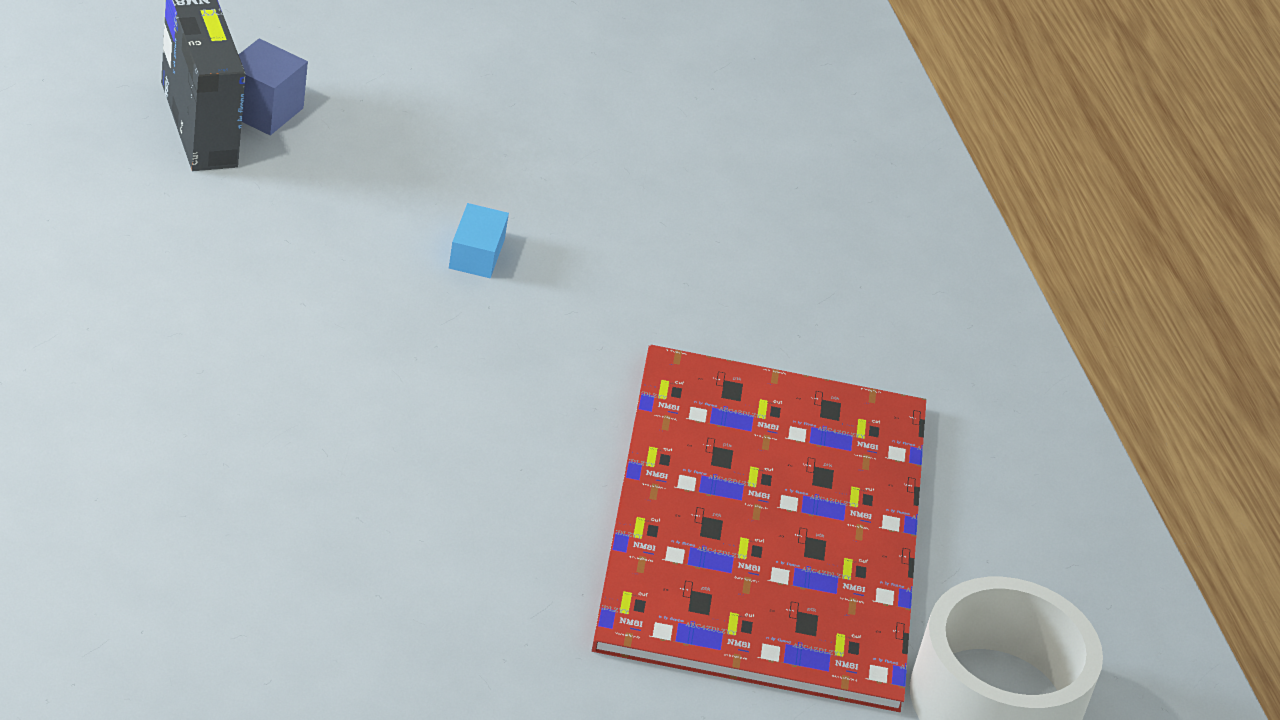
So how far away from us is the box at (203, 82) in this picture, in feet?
5.8 feet
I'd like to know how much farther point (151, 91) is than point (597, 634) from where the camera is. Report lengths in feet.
1.0 feet
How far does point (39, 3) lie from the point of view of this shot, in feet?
6.3 feet
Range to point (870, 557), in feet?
5.4 feet
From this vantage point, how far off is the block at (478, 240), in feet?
5.9 feet
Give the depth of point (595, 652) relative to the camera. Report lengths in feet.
5.2 feet
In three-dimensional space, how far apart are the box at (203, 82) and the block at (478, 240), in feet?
0.6 feet
